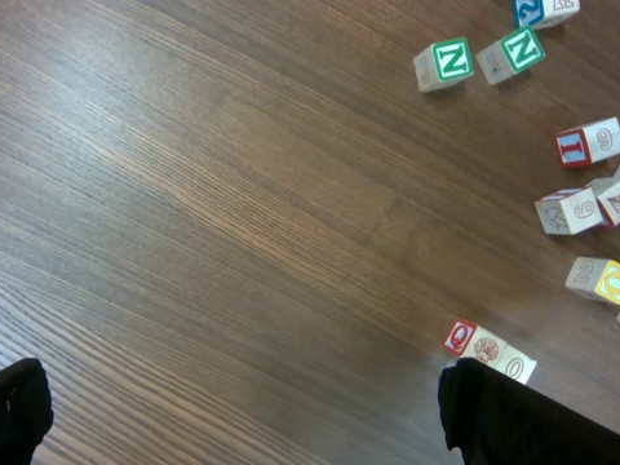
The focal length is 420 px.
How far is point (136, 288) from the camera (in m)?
0.336
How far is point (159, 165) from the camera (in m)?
0.334
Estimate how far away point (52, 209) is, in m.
0.328
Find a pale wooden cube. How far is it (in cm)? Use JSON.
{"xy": [602, 279], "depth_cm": 33.7}
